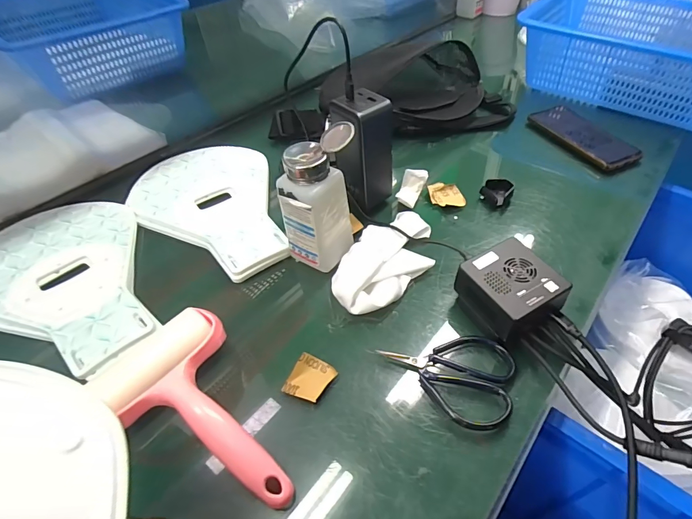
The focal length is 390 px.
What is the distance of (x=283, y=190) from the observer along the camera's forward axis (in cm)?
36.9

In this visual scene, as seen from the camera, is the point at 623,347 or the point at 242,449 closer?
the point at 242,449

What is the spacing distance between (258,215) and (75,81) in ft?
1.698

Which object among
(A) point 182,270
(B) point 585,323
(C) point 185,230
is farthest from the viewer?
(A) point 182,270

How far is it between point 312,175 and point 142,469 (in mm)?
274

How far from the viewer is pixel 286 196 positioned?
1.209ft

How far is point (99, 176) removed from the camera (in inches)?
22.74

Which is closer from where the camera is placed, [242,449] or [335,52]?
[242,449]

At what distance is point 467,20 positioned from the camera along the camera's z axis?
1.011m

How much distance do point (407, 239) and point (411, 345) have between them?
0.132 m

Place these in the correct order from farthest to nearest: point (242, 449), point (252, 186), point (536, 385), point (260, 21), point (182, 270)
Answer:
point (260, 21) → point (182, 270) → point (252, 186) → point (536, 385) → point (242, 449)

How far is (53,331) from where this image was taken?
39.4 centimetres

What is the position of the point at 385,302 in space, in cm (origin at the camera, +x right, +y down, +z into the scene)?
(4.0, 4.3, 38.2)

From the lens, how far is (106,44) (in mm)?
725

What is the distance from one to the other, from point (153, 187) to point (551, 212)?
0.518 metres

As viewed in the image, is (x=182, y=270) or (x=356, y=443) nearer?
(x=356, y=443)

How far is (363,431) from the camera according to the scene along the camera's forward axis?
30.8 centimetres

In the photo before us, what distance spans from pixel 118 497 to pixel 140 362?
0.169m

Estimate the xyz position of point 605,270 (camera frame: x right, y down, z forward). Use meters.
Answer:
(0.286, 0.013, 0.400)

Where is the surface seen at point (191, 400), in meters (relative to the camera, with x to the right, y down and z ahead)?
(-0.109, 0.102, 0.294)

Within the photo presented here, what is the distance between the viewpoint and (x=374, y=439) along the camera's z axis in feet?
0.997

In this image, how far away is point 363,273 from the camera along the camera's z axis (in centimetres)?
39.4

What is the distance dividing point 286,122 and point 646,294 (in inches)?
25.81
